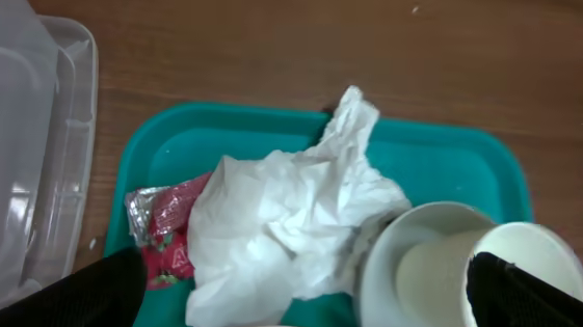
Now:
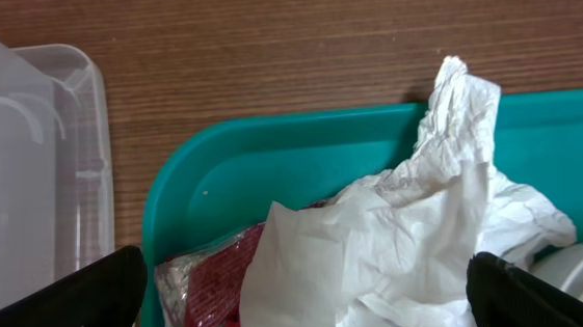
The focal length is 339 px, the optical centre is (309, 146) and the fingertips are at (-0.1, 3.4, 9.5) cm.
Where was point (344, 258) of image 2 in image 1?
[263, 193]
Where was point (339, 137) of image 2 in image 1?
[273, 127]
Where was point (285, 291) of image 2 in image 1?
[223, 207]
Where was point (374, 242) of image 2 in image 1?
[283, 187]
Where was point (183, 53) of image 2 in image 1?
[165, 48]
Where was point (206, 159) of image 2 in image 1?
[173, 127]
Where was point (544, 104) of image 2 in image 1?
[409, 129]
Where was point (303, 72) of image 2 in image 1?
[255, 79]
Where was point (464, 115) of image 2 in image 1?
[353, 124]
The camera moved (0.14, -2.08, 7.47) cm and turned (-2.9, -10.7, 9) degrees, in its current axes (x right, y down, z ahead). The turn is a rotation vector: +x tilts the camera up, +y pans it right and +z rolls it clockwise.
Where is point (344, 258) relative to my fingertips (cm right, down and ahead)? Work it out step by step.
Same point in image 1: (263, 193)
Lens distortion: small
With the camera's turn undone = (263, 193) rotated by (2.9, 10.7, -9) degrees = (333, 177)
Disparity in y = 177 - 258 = -81 px
Pixels from centre = 177 - 146 = 31 px
Depth = (focal length * move down - pixels from centre * move ahead) / disparity = (339 * (-2.08) - 31 * 7.47) / (-81) = (-705.12 - 231.57) / (-81) = -936.69 / (-81) = 11.6 cm
Right of the camera = (x - centre x) * depth / focal length = (344 - 309) * 11.6 / 339 = 1.2 cm
Down from the camera = (y - centre y) * depth / focal length = (258 - 146) * 11.6 / 339 = 3.8 cm
Offset = (right, down, depth) - fingertips = (1.2, 3.8, 11.6) - (-0.1, 3.4, 9.5) = (1.3, 0.4, 2.1) cm
Between the fingers? no
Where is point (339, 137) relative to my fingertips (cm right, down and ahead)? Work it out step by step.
Same point in image 1: (273, 127)
Lens distortion: small
With the camera's turn undone = (273, 127) rotated by (2.9, 10.7, -9) degrees = (332, 111)
Disparity in y = 111 - 137 = -26 px
Pixels from centre = 111 - 146 = -35 px
Depth = (focal length * move down - pixels from centre * move ahead) / disparity = (339 * (-2.08) - (-35) * 7.47) / (-26) = (-705.12 - (-261.45)) / (-26) = -443.67 / (-26) = 17.1 cm
Right of the camera = (x - centre x) * depth / focal length = (339 - 309) * 17.1 / 339 = 1.5 cm
Down from the camera = (y - centre y) * depth / focal length = (137 - 146) * 17.1 / 339 = -0.5 cm
Offset = (right, down, depth) - fingertips = (1.5, -0.5, 17.1) - (-0.1, 3.4, 9.5) = (1.6, -3.9, 7.6) cm
Between the fingers? no
